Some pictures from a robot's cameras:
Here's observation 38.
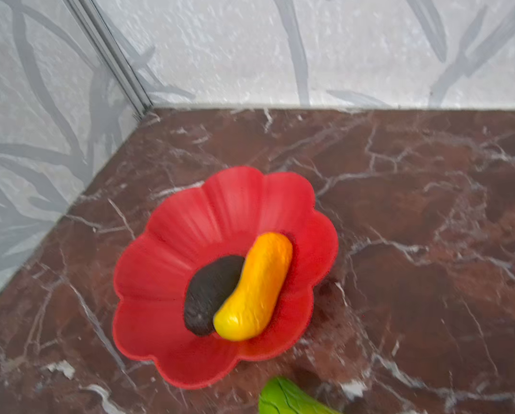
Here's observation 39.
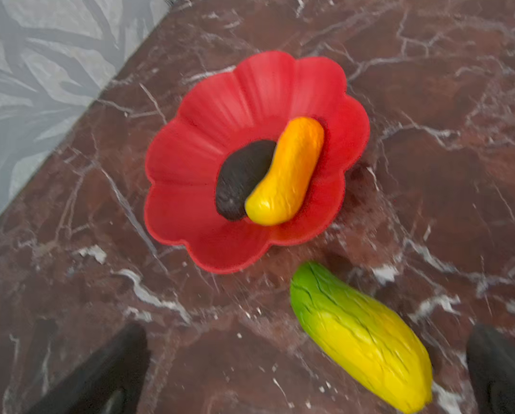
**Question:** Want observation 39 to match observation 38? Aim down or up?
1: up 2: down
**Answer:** 1

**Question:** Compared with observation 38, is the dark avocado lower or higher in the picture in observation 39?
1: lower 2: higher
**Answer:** 2

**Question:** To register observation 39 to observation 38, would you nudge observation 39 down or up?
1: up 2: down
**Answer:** 2

